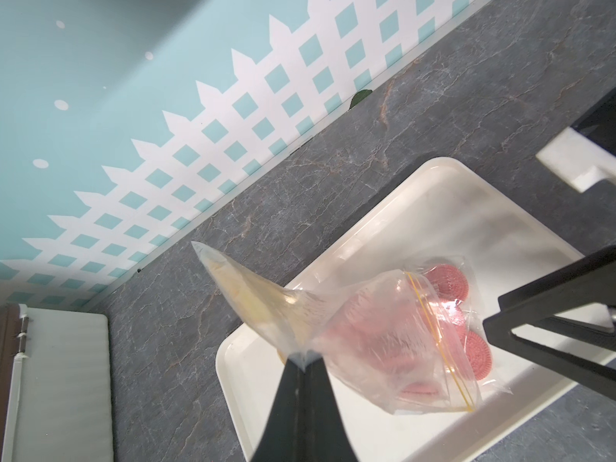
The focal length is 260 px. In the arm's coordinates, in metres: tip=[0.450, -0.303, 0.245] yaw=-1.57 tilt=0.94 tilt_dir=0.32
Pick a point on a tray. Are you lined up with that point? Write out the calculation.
Tray: at (446, 168)
Where the gripper would land if lowered straight down: (383, 352)
Gap right in the image ≈ 0.100 m
Gap up in the image ≈ 0.190 m
Image right, in the arm's axes = (cos(yaw), sin(yaw)) = (cos(-1.57), sin(-1.57)) = (0.001, -1.000)
Image up, in the arm's axes = (-sin(yaw), cos(yaw)) = (1.000, 0.001)
Move = gap right * image right + gap up * image up = 0.100 * (0.001, -1.000) + 0.190 * (1.000, 0.001) = (0.190, -0.100) m
Goal = tip + move = (0.450, -0.303) + (0.190, -0.100) = (0.640, -0.403) m
Length of the move = sqrt(0.190^2 + (-0.100)^2) = 0.215 m
Lined up (within 0.02 m)? 0.215 >= 0.02, so no
